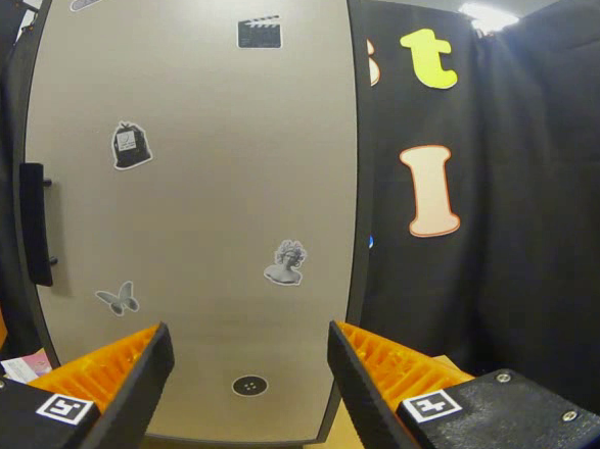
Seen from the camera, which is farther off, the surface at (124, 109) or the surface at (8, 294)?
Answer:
surface at (8, 294)
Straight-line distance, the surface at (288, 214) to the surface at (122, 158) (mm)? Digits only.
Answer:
178
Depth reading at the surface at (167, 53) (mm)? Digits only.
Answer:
265
